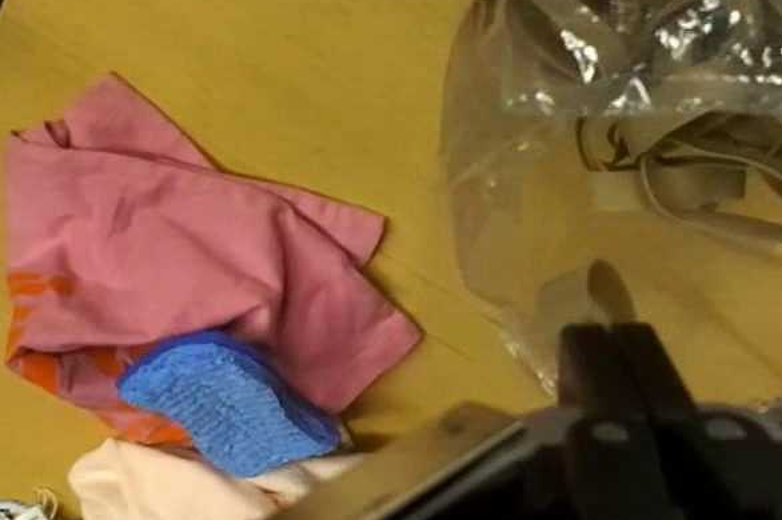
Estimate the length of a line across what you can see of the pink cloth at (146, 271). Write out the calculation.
Physical size ~ 21.2 cm
Edge pixels: (6, 198), (366, 387)
Size in pixels = sqrt((366 - 6)**2 + (387 - 198)**2) = 407 px
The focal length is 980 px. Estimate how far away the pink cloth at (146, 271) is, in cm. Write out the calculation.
Distance from the camera = focal length * physical size / size in pixels = 980 * 21.2 / 407 = 51.0 cm
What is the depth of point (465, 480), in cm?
11.1
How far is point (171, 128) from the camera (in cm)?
48.5
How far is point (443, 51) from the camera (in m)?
0.450
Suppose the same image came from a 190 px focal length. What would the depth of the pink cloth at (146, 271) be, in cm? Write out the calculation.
Distance from the camera = focal length * physical size / size in pixels = 190 * 21.2 / 407 = 9.9 cm
